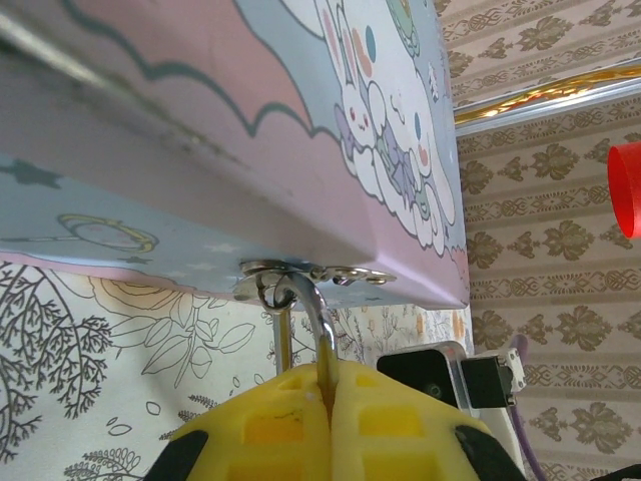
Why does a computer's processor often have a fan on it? The fan carries away heat so the processor doesn't overheat.
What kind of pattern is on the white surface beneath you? It is covered in line drawings of leaves, branches and flowers.
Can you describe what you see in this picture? A yellow gripper is at a metal loop hanging from the clasp of a pastel box decorated with cartoon rabbits, with patterned wallpaper nearby.
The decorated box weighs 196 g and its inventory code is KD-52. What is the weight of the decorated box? 196 g
i need the depth for the spot at pixel 526,397
Answer in millimetres. 612
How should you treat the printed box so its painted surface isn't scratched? Gently, without scraping it
Q: distance between the spot at pixel 101,386 and the silver shackle at 318,312? Answer in millimetres. 61
How far away does the silver shackle at 318,312 sit from the point where this was shot? Answer in millimetres. 79
